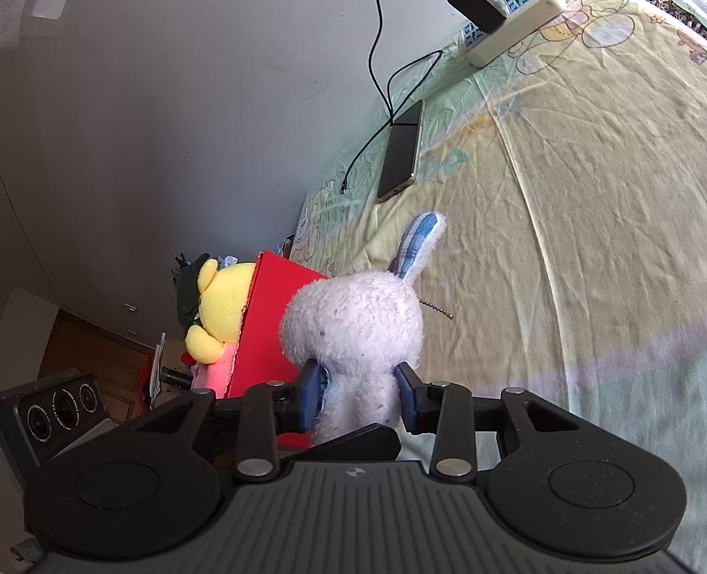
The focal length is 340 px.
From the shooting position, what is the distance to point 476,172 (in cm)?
29.8

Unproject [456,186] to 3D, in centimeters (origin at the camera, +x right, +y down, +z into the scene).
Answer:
(10.3, -10.0, 31.7)

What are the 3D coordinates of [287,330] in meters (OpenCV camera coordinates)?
(-0.029, 0.019, 0.148)

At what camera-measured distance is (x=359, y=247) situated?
0.46m

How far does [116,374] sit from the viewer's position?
7.132ft

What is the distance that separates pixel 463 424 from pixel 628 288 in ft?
0.49

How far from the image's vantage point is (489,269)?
0.808 feet

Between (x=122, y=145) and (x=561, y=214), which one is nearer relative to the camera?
(x=561, y=214)

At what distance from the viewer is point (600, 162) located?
17.9cm

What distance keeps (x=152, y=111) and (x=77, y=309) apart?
7.118 feet

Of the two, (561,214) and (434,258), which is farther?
(434,258)

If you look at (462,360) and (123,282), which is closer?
(462,360)

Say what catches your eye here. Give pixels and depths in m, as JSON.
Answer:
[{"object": "red cardboard box", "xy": [264, 336], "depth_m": 0.312}, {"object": "fluffy white plush rabbit", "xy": [355, 328], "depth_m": 0.133}]

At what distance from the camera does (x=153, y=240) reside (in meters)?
1.09

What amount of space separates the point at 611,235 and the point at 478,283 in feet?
0.37

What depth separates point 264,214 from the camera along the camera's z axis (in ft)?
3.06

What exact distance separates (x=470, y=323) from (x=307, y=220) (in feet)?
1.79

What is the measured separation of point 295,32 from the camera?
0.48 m
